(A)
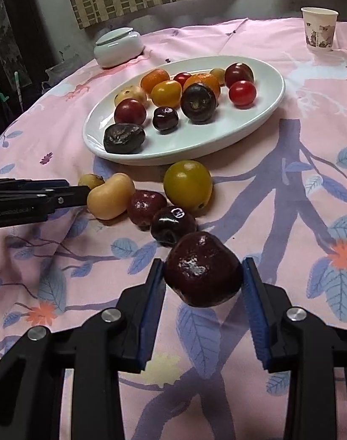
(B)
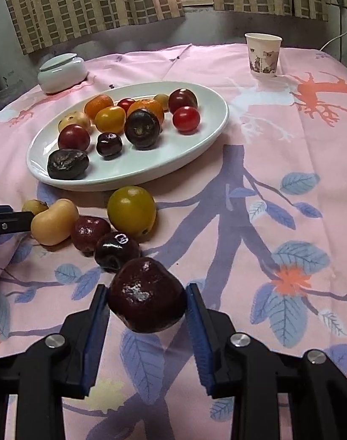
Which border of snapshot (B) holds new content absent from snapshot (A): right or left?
right
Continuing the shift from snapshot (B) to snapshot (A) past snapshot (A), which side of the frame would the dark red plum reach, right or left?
right
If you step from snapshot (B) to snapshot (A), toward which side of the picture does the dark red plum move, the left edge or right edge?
right edge
